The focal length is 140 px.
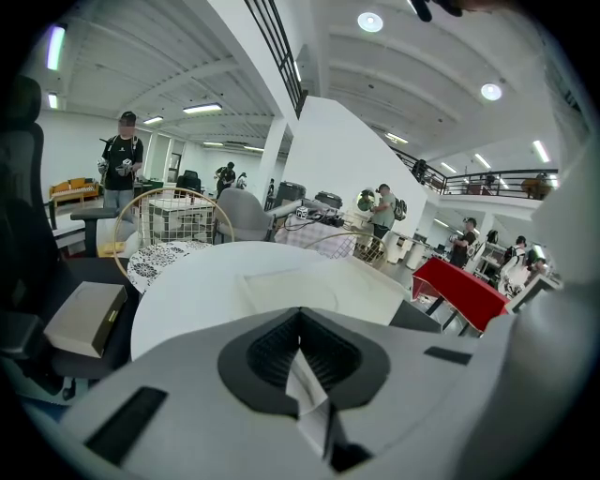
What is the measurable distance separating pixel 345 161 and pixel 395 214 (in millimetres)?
1843

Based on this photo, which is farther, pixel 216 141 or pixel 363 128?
pixel 216 141

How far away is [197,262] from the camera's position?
25.5cm

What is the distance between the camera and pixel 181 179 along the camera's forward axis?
2335 mm

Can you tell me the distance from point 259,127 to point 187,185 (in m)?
2.776

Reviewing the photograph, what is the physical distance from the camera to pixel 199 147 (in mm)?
4600

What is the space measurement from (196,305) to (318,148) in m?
3.985

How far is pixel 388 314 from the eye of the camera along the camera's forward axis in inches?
6.50

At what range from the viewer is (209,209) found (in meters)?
1.581

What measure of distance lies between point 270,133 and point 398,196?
11.535 feet

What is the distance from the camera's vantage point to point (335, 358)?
6.4 cm

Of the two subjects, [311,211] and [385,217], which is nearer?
[311,211]

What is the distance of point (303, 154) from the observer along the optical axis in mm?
3353

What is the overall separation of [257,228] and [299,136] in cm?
343.7

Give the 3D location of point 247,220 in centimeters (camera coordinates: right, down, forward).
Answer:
(-36.3, -13.2, 97.2)

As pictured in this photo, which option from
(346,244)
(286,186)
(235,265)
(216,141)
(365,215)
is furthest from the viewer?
(216,141)

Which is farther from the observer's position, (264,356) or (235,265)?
(235,265)

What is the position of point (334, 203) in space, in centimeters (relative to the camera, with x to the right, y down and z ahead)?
(72.5, -72.9, 281.8)

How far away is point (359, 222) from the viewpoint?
340.4 centimetres

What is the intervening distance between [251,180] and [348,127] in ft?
12.183

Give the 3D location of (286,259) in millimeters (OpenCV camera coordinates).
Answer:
(-36, 57, 402)

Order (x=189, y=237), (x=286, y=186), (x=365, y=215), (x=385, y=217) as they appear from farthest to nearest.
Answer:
(x=365, y=215) > (x=286, y=186) > (x=385, y=217) > (x=189, y=237)

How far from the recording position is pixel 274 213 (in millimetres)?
1264
